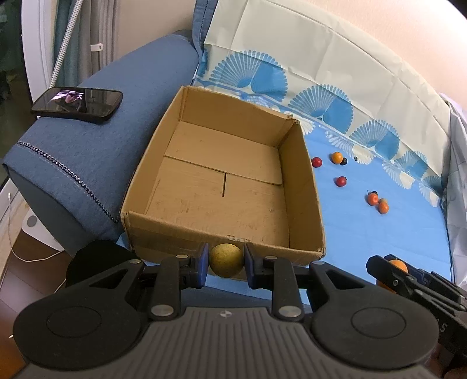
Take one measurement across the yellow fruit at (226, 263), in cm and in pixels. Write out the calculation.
True size ≈ 2.2 cm
Opposite edges: (226, 243), (226, 277)
Apparent size = 277 − 243 = 34 px
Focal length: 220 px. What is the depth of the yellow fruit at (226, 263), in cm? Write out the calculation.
Depth = focal length × true size ÷ apparent size = 220 × 2.2 ÷ 34 = 14.2 cm
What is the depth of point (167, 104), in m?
0.444
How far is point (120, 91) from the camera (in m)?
0.328
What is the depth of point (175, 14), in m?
0.670
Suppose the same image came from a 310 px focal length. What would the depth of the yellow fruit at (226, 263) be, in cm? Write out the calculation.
Depth = focal length × true size ÷ apparent size = 310 × 2.2 ÷ 34 = 20.1 cm
